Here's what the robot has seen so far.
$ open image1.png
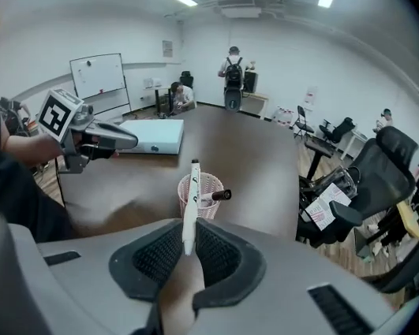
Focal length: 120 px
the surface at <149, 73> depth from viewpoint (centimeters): 258.9
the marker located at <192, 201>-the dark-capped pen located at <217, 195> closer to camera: marker
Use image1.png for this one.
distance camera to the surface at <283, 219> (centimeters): 29.8
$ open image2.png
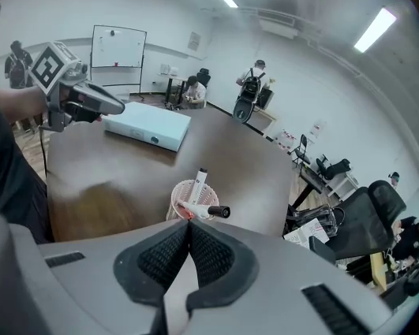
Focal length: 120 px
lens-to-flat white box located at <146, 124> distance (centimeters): 37.4
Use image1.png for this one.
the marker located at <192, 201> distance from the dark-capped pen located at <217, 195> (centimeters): 7.5
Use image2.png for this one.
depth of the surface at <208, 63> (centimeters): 331.7
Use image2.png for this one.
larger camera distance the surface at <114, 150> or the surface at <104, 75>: surface at <104, 75>
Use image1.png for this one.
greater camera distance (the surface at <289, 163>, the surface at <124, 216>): surface at <289, 163>
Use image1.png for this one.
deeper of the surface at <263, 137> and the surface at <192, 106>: surface at <192, 106>
